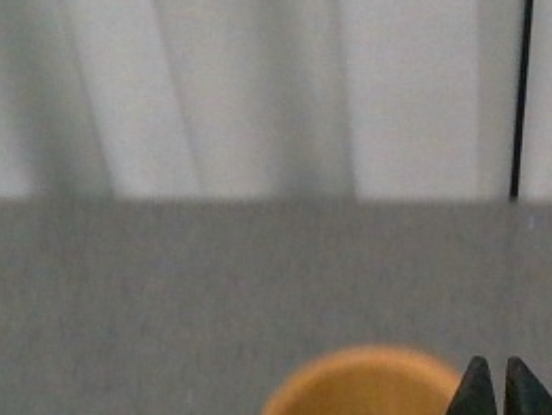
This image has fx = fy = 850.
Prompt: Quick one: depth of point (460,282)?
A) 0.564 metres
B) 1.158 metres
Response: A) 0.564 metres

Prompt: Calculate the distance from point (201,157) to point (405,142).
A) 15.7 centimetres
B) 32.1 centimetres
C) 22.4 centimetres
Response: A) 15.7 centimetres

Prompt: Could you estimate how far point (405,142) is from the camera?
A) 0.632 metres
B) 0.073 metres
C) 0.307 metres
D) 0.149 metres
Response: A) 0.632 metres

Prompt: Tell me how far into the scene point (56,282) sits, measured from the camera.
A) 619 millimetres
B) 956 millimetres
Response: A) 619 millimetres

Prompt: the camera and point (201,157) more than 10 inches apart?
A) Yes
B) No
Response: A) Yes

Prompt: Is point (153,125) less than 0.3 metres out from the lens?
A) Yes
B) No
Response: B) No

